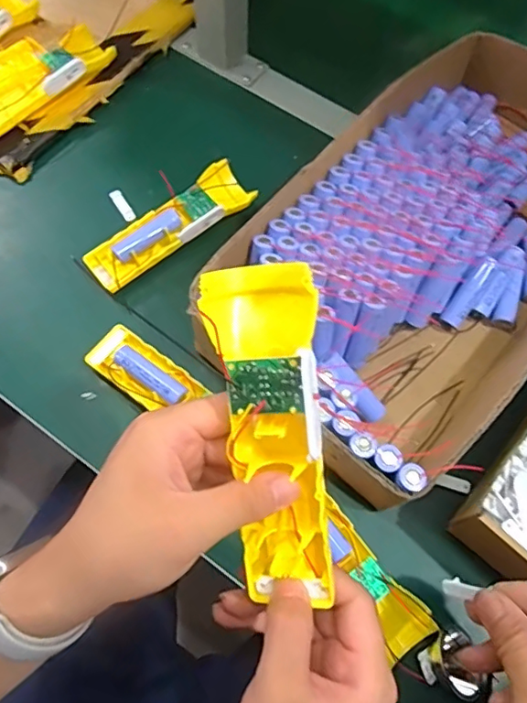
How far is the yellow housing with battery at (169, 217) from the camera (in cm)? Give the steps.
Edge pixels: (95, 279), (236, 178)
Physical size: about 15.6 cm
Apparent size = sqrt((236 - 95)^2 + (279 - 178)^2) = 173 px
Focal length: about 540 px
Depth = focal length * physical size / apparent size = 540 * 15.6 / 173 = 48.7 cm
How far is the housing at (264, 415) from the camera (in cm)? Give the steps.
Edge pixels: (248, 266), (266, 603)
Physical size: about 15.7 cm
Apparent size = sqrt((266 - 248)^2 + (603 - 266)^2) = 337 px
Depth = focal length * physical size / apparent size = 540 * 15.7 / 337 = 25.2 cm
